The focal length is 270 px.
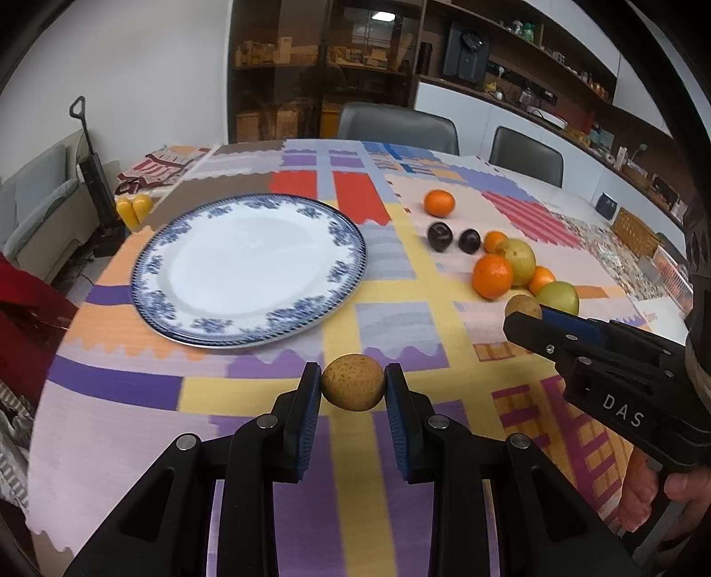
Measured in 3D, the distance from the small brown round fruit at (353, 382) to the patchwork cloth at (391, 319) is one hundred three millimetres.
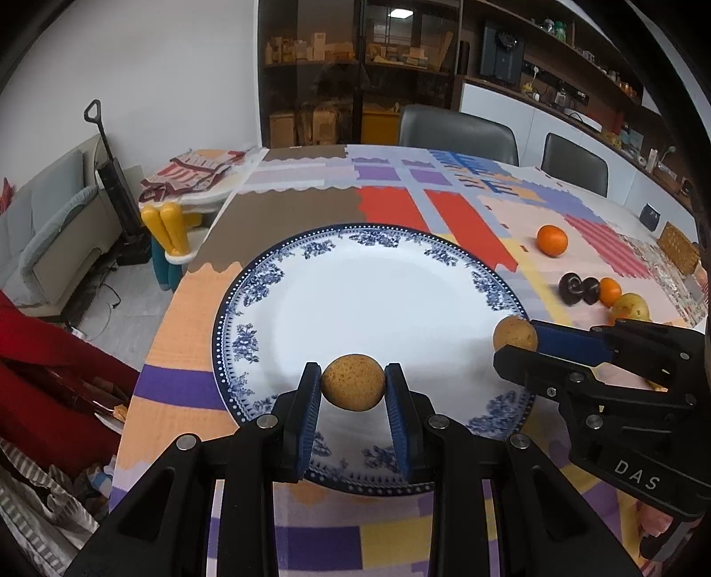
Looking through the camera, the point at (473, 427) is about one hundred twenty-three millimetres away.
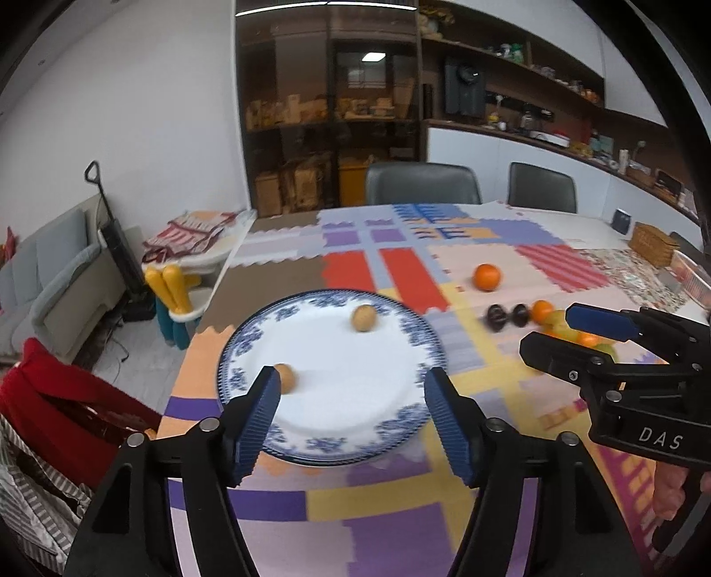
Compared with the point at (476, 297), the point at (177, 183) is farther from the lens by nine hundred forty-nine millimetres.
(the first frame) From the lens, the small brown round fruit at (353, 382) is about one hundred five millimetres away.
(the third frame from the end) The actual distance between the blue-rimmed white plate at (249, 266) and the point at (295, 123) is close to one thousand two hundred thirty millimetres.
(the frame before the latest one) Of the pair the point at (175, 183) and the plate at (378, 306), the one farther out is the point at (175, 183).
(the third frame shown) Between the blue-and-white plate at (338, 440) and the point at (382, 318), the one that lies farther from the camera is the point at (382, 318).
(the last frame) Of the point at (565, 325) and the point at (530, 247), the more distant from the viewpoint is the point at (530, 247).
